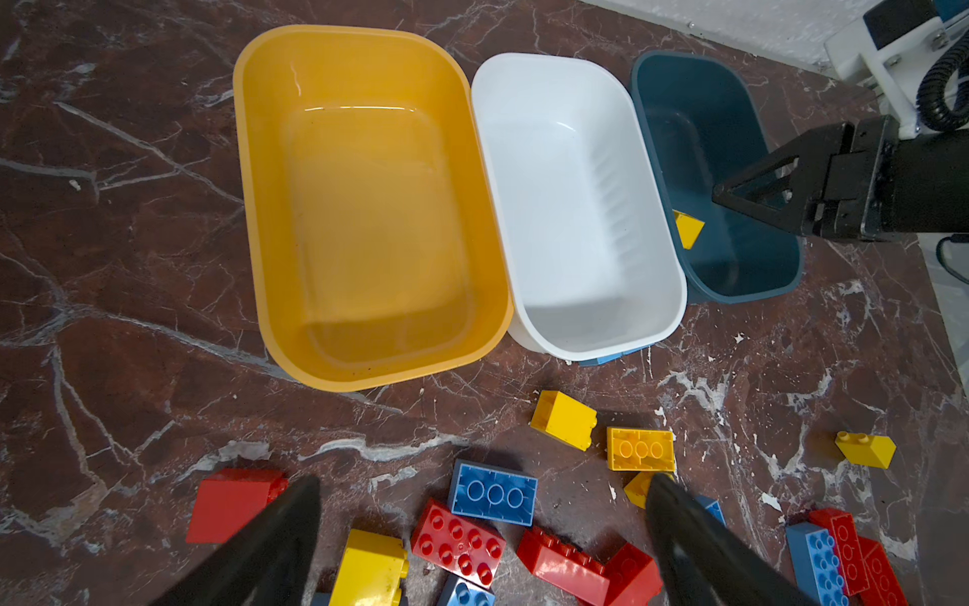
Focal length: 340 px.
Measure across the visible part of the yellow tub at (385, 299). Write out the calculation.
Physical span ~ 16.3 cm
Opposite edges: (246, 221), (486, 178)
Apparent span = sqrt((486 - 246)**2 + (221 - 178)**2) = 244 px
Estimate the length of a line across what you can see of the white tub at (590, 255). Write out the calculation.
Physical span ~ 24.8 cm
Opposite edges: (557, 57), (605, 356)
Apparent span = sqrt((605 - 557)**2 + (356 - 57)**2) = 303 px
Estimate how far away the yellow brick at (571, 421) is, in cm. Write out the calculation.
Physical span ~ 4.7 cm
Opposite edges: (537, 406), (591, 431)
Apparent span = sqrt((591 - 537)**2 + (431 - 406)**2) = 60 px
Depth = focal length * physical span / apparent span = 340 * 4.7 / 60 = 26.6 cm
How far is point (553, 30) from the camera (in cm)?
40.0
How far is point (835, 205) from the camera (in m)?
0.225
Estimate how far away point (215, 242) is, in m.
0.259
